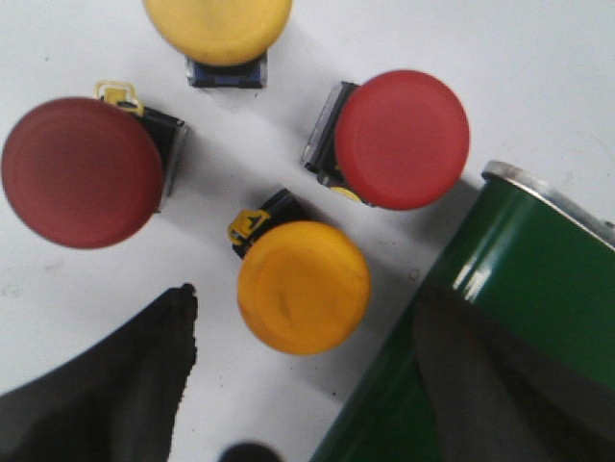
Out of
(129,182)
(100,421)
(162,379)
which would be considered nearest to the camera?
(100,421)

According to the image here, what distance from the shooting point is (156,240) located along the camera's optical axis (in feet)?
0.651

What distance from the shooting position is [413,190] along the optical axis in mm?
132

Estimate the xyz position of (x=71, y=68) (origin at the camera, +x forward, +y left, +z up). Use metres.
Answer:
(0.185, 0.092, 0.055)

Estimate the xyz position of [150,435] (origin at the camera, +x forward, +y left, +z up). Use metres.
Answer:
(0.091, 0.030, -0.043)

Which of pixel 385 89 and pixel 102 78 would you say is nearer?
pixel 385 89

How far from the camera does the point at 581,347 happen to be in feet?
0.497

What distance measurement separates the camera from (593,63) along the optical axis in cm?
21.5

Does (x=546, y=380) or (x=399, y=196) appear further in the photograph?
(x=399, y=196)

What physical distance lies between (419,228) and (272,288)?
4.05 inches

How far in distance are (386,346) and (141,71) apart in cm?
14.0

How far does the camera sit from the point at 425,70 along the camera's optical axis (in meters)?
0.204

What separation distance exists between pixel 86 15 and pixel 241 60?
0.097 meters

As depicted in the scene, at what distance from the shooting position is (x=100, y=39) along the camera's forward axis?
0.608ft

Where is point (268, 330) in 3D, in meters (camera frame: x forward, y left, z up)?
(0.134, 0.011, -0.034)

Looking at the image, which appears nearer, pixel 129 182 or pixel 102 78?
pixel 129 182

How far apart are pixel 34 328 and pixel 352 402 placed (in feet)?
0.441

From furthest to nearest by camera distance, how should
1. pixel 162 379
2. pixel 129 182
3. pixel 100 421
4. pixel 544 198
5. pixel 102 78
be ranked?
1. pixel 102 78
2. pixel 544 198
3. pixel 129 182
4. pixel 162 379
5. pixel 100 421

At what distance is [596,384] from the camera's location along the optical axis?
0.075m

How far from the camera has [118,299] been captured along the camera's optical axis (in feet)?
0.655

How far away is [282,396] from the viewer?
0.215 meters

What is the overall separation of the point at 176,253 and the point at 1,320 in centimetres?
7.5

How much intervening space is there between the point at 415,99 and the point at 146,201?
77mm
